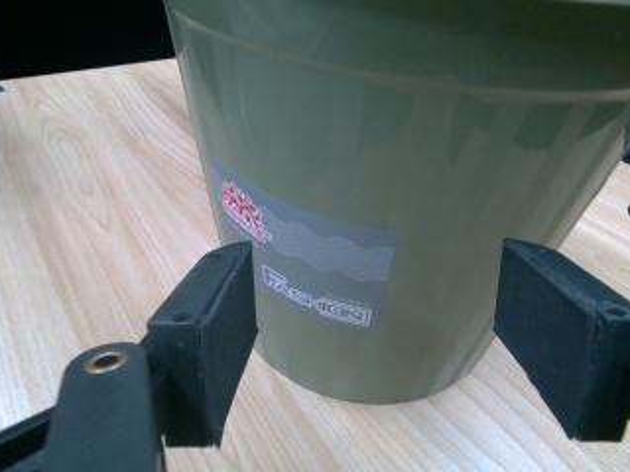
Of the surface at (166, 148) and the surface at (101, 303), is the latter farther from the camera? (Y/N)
N
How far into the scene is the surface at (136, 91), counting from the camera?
49.1 centimetres
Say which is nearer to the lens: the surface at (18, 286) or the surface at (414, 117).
the surface at (414, 117)
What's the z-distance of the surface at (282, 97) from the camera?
11.4 centimetres
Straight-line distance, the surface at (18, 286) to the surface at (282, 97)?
23.5 centimetres
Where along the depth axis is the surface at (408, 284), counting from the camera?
14.8 centimetres
